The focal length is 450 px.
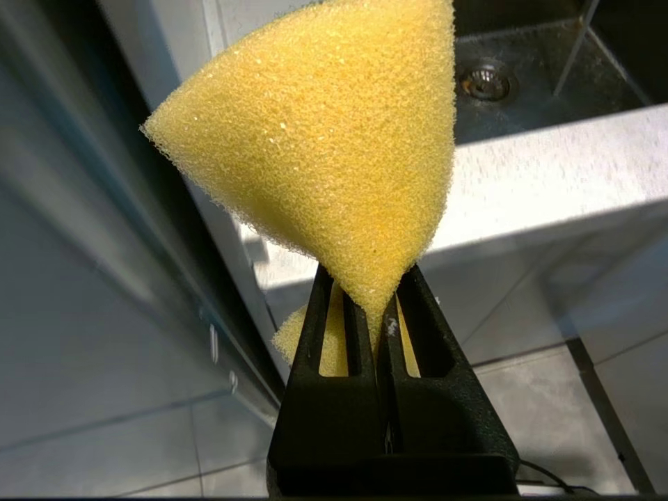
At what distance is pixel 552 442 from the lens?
2.831 feet

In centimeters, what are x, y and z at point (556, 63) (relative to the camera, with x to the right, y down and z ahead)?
(39.9, -33.6, 81.3)

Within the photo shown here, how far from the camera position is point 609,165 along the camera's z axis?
1.371 ft

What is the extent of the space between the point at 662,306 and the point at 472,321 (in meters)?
0.327

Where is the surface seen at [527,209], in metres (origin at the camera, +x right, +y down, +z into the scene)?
(0.170, -0.036, 0.397)

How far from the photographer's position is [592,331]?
829mm

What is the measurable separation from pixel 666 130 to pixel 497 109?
35.2cm

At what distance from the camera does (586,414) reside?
88.2 cm

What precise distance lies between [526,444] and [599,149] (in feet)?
2.144

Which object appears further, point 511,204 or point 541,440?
point 541,440

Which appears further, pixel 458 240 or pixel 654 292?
pixel 654 292

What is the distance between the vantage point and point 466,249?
15.39 inches

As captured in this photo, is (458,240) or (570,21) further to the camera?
(570,21)

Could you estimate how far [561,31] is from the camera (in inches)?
33.11

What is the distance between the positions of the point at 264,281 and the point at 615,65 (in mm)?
747

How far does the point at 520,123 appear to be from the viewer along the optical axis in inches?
29.65

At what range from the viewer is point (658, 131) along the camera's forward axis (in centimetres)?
43.7
